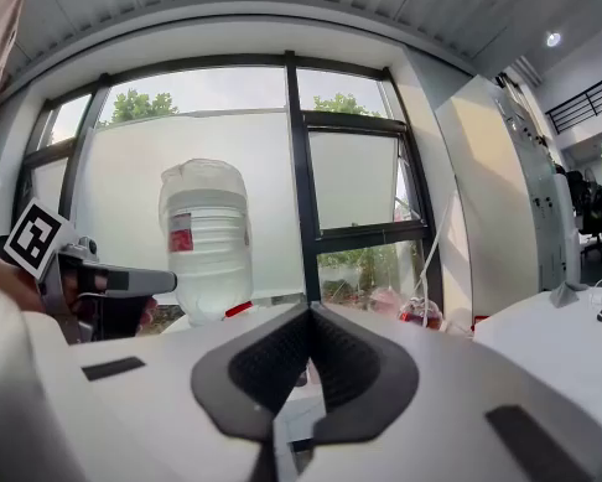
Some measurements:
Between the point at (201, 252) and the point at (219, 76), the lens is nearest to the point at (201, 252).
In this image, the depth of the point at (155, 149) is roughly 38.2 inches.
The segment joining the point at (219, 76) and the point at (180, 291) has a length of 60.1 inches.
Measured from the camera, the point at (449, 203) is 39.1 inches away.
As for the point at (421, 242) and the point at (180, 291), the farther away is the point at (421, 242).
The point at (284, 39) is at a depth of 37.0 inches.
